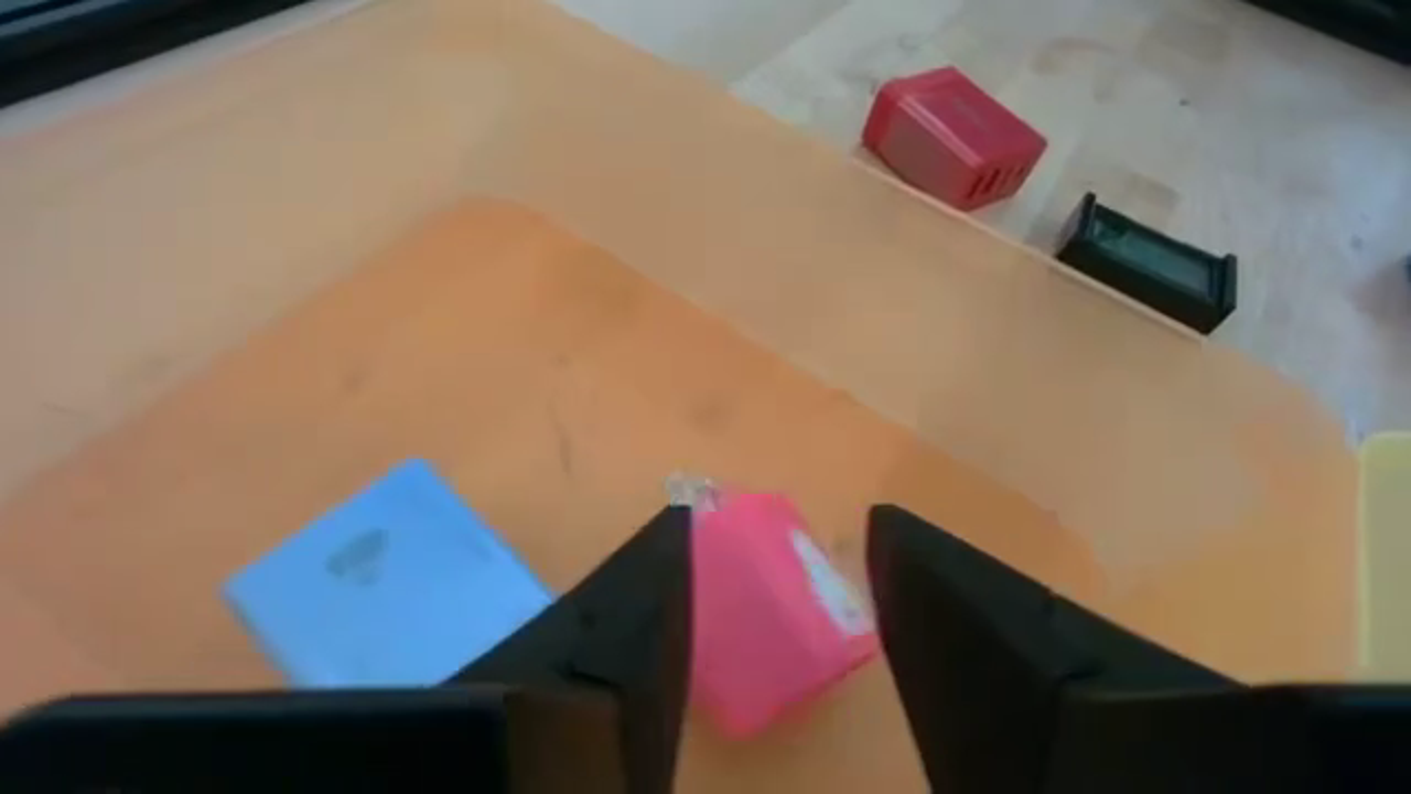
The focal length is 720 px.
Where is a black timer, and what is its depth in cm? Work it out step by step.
Location: (1147, 261)
Endpoints: (1067, 218), (1236, 304)
Span in the image = sqrt((1236 - 1067)^2 + (304 - 218)^2) = 190 px
Actual span: about 6.6 cm
Depth = focal length * actual span / span in the image = 720 * 6.6 / 190 = 25.0 cm
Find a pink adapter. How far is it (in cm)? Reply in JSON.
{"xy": [759, 607], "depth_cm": 13.9}
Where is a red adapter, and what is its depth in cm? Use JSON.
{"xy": [951, 133], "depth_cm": 27.0}
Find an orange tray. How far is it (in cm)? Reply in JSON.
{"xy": [1059, 420], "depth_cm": 19.2}
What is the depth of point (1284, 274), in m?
0.298
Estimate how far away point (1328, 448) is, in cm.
14.8
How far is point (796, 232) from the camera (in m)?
0.204
